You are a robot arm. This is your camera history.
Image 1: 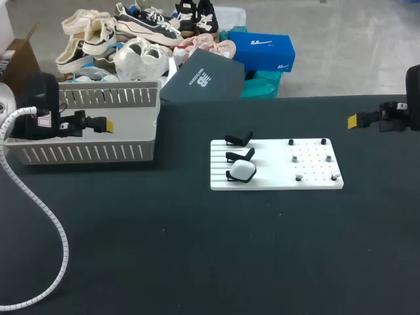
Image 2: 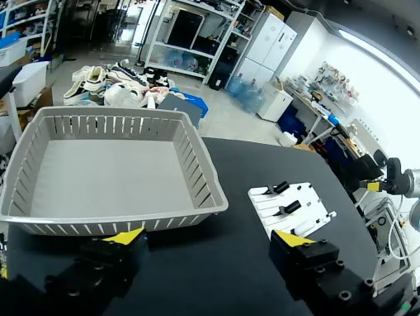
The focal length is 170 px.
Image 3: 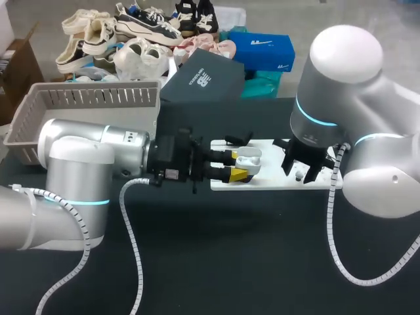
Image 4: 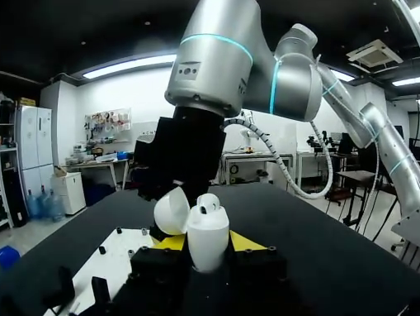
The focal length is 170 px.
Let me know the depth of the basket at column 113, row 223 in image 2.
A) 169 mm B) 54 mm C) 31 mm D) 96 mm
A

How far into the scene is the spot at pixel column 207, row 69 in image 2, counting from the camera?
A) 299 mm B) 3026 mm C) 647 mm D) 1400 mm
B

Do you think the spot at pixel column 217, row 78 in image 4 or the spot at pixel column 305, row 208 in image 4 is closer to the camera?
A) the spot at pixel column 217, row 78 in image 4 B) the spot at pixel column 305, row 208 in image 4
A

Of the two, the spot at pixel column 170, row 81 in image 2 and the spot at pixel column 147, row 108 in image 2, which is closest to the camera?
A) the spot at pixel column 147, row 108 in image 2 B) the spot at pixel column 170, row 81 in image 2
A

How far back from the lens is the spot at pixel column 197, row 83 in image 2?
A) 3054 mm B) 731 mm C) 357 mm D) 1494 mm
A

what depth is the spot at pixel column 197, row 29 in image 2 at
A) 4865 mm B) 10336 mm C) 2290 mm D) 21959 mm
C

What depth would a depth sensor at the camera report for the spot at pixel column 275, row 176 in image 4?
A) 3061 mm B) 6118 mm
A

